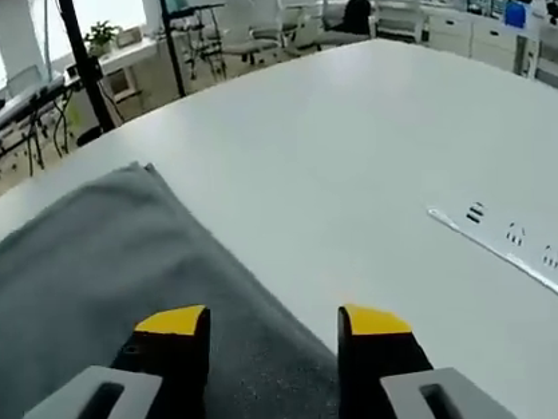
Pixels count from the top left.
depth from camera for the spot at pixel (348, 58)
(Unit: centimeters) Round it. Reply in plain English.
The estimated depth of the spot at pixel (348, 58) from the camera is 56 centimeters.
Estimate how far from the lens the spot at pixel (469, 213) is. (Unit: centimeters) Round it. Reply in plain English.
The spot at pixel (469, 213) appears at a camera distance of 20 centimeters.
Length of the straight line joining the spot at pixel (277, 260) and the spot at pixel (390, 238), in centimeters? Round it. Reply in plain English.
From the spot at pixel (277, 260) to the spot at pixel (390, 238) it is 8 centimeters.
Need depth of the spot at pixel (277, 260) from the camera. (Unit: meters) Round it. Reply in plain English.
In camera coordinates, the spot at pixel (277, 260) has a depth of 0.19 meters.
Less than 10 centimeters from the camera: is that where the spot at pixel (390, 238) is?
No.
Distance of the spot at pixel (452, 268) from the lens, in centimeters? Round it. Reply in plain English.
The spot at pixel (452, 268) sits 17 centimeters from the camera.
